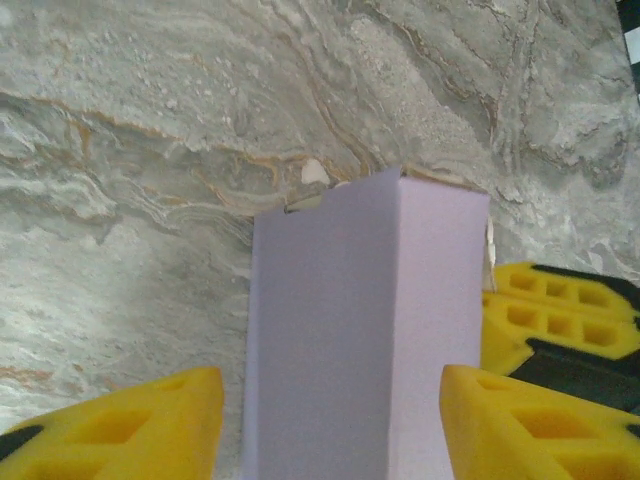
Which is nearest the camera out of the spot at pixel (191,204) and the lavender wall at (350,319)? lavender wall at (350,319)
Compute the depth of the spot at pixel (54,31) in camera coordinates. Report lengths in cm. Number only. 19.6
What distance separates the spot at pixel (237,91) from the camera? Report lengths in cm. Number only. 24.2
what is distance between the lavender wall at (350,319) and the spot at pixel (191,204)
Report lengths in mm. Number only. 133
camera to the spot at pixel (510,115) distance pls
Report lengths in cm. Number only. 37.5
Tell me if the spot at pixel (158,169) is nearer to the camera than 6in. No.
